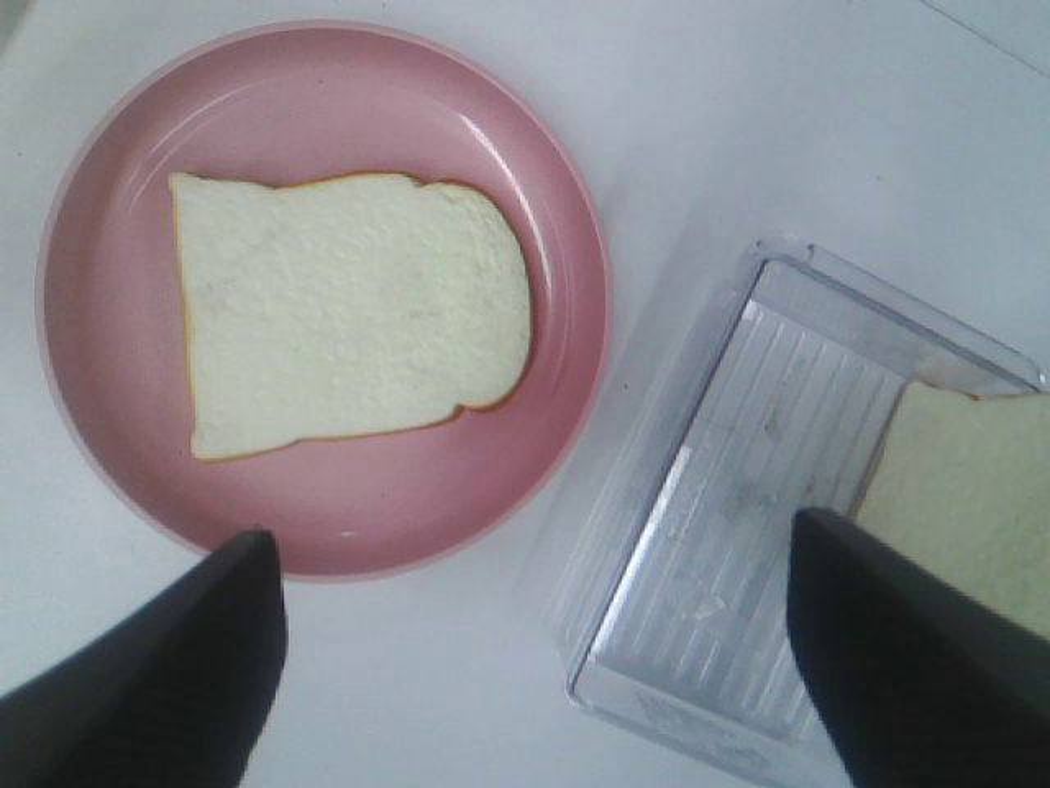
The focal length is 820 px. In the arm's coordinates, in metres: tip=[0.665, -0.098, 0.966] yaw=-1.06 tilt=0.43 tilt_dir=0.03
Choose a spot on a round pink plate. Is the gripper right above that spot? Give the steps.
Round pink plate: pixel (100, 212)
Going straight down, the gripper lands at: (403, 451)
Gap right in the image ≈ -0.110 m
Gap up in the image ≈ 0.090 m
Image right, in the arm's axes = (cos(yaw), sin(yaw)) = (cos(-1.06), sin(-1.06)) = (0.489, -0.872)
Image up, in the arm's axes = (-sin(yaw), cos(yaw)) = (0.872, 0.489)
Move = gap right × image right + gap up × image up = -0.110 × (0.489, -0.872) + 0.090 × (0.872, 0.489) = (0.025, 0.140) m
New position = tip + move = (0.665, -0.098) + (0.025, 0.140) = (0.690, 0.042) m
Distance to move = √(0.025² + 0.140²) = 0.142 m
Lined up (within 0.02 m)? 0.142 ≥ 0.02, so no
